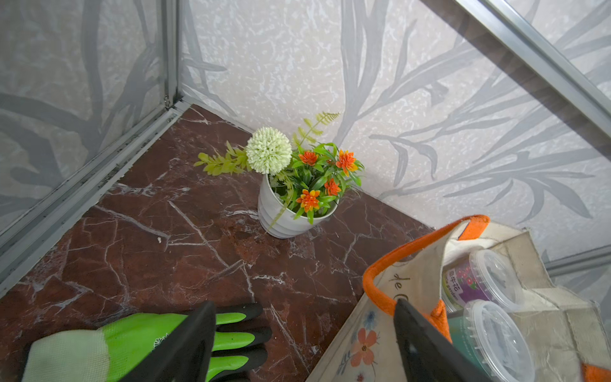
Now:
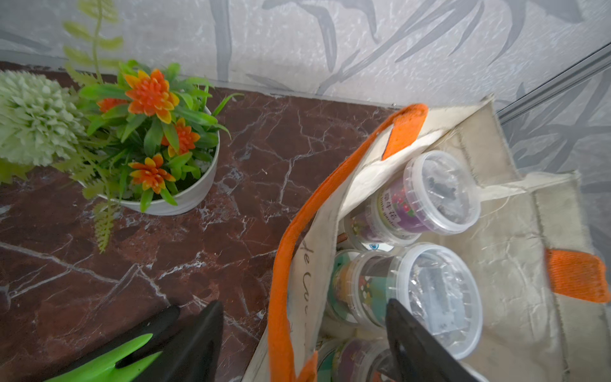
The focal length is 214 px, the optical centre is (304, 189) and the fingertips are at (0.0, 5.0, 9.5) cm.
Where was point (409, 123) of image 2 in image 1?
[478, 224]
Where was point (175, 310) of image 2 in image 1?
[261, 308]
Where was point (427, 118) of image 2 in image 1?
[487, 227]
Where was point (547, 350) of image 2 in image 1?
out of view
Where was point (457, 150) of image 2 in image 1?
[505, 257]
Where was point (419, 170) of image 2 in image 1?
[481, 257]
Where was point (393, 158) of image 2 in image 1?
[463, 243]
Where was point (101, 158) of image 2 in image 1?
[289, 180]
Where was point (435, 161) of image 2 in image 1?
[490, 258]
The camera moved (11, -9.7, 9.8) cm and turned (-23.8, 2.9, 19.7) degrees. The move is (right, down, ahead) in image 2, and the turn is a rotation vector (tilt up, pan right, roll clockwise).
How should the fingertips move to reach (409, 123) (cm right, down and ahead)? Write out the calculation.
Same point in image 1: (478, 224)
Lens distortion: small
Corrected for the turn = (478, 224) rotated by (23.8, -2.9, -19.7) degrees = (459, 73)
Parallax in x = 459 - 409 = 50 px
Pixels from centre = 459 - 304 = 155 px
Depth = (focal length · move right - pixels from centre · move ahead) / parallax = (214 · 11 - 155 · 9.8) / 50 = (2354 - 1519) / 50 = 835 / 50 = 16.7 cm
Right of the camera ≈ 8.2 cm
Down from the camera ≈ -4.8 cm
From the fingertips = (right, down, depth) - fingertips = (8.2, -4.8, 16.7) - (0.0, 5.0, 9.5) = (8.2, -9.8, 7.2) cm
Would closing now pinch that exact spot? no
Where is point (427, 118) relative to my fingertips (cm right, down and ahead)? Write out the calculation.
Same point in image 1: (487, 227)
Lens distortion: small, but non-square pixels can throw off triangulation
Depth by eye ≈ 16.7 cm
Right of the camera ≈ 9.7 cm
Down from the camera ≈ -5.2 cm
From the fingertips = (right, down, depth) - fingertips = (9.7, -5.2, 16.7) - (0.0, 5.0, 9.5) = (9.7, -10.2, 7.2) cm
Would closing now pinch that exact spot? no
